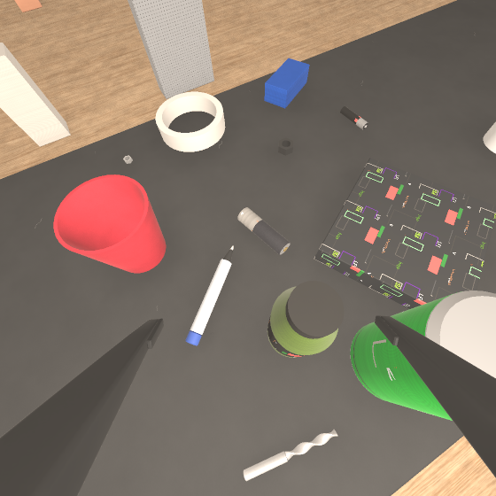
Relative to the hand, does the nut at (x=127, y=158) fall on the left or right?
Easy: left.

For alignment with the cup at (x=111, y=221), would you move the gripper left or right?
Left!

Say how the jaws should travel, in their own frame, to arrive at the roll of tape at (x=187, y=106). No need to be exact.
99 mm left, 155 mm up and 321 mm forward in the hand's frame.

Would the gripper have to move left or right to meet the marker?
Going by the photo, left.

